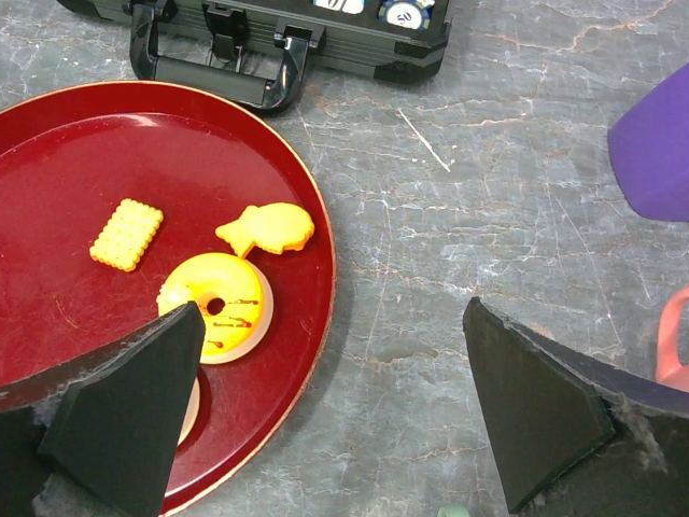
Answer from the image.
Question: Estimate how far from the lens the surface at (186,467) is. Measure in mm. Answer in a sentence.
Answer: I'd estimate 265 millimetres.

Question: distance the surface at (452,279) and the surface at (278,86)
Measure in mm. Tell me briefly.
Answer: Close to 191 millimetres.

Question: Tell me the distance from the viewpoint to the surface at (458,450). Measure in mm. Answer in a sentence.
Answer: Its depth is about 278 millimetres.

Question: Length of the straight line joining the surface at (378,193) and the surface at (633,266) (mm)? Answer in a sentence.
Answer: It's about 188 millimetres.

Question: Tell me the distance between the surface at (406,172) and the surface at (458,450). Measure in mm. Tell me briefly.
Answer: Around 195 millimetres.

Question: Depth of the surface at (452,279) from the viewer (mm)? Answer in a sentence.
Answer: It's about 321 millimetres away.

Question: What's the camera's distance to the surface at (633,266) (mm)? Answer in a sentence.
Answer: Its depth is about 330 millimetres.

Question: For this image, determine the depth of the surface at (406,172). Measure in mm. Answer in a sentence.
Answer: I'd estimate 352 millimetres.

